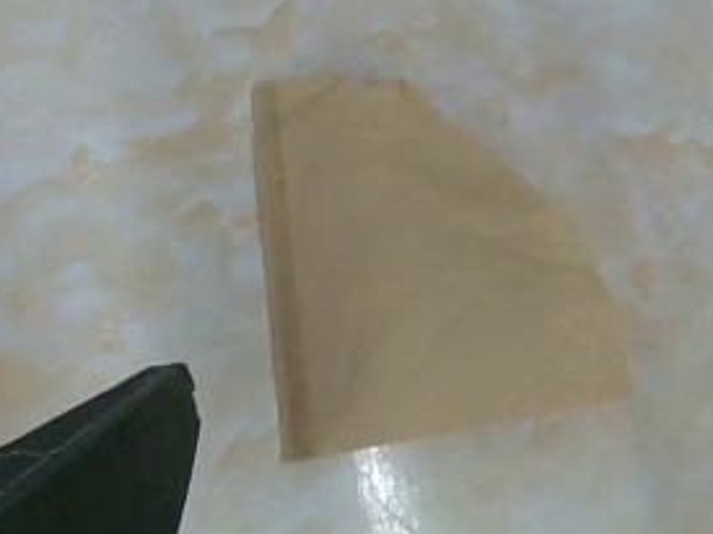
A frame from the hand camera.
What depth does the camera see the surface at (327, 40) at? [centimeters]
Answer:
about 32.8 centimeters
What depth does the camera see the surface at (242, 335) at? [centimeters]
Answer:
about 30.2 centimeters
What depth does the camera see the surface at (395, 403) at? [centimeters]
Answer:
about 30.6 centimeters
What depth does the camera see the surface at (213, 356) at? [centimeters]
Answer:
about 29.8 centimeters
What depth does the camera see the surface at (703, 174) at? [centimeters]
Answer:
about 37.5 centimeters
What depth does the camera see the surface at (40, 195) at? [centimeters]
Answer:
about 28.8 centimeters
